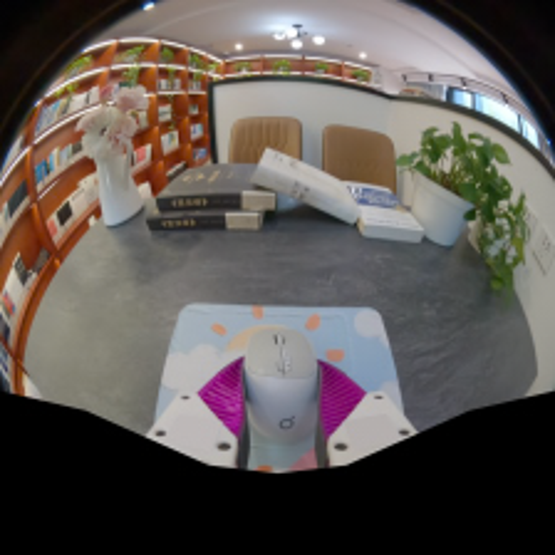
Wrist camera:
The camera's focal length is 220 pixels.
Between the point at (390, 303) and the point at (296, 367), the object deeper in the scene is the point at (390, 303).
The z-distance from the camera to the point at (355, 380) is 0.196m.
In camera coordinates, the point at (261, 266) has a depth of 0.316m.
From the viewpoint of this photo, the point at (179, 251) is 0.339m away.
